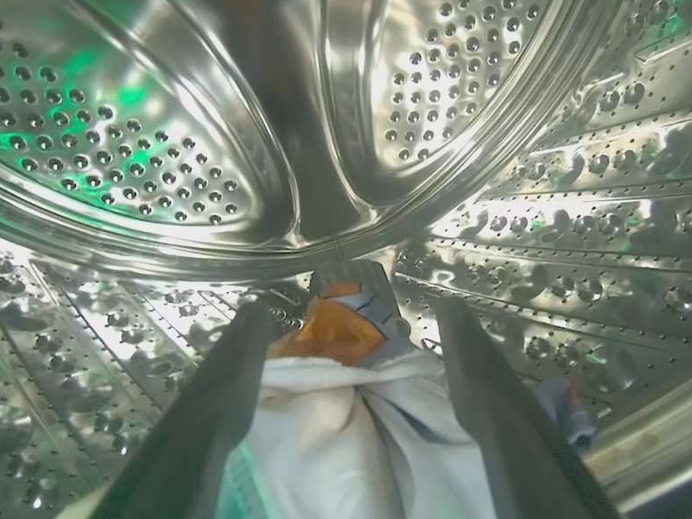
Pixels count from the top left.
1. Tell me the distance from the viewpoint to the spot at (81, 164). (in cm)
Its depth is about 30.2 cm.
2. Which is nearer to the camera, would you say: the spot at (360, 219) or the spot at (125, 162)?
the spot at (125, 162)
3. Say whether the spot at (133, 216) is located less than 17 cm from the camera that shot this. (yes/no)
No.
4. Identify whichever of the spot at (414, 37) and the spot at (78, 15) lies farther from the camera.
The spot at (414, 37), by depth.
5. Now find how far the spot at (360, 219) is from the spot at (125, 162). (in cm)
Somewhere around 17.8 cm.
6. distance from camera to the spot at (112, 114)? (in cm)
Close to 28.7 cm.
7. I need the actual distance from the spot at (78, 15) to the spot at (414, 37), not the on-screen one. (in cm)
About 19.7 cm, straight-line.
